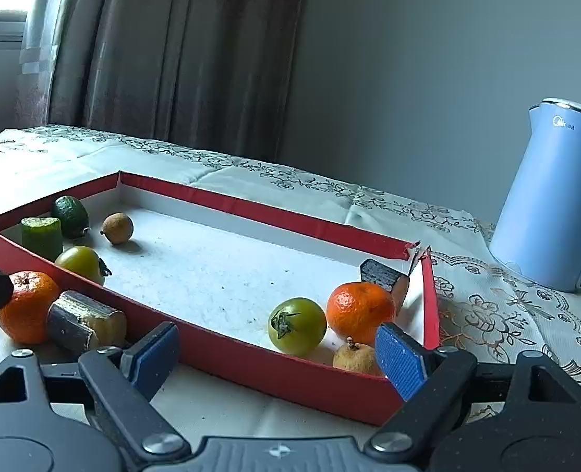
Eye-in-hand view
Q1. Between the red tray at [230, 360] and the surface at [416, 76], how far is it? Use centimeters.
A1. 113.5

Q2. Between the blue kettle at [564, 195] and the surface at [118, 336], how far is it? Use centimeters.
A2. 47.5

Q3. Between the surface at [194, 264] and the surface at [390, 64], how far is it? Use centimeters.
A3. 106.9

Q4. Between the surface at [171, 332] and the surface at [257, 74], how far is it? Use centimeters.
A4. 128.0

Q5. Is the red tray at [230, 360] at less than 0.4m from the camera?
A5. yes

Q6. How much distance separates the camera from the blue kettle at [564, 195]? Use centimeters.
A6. 38.5

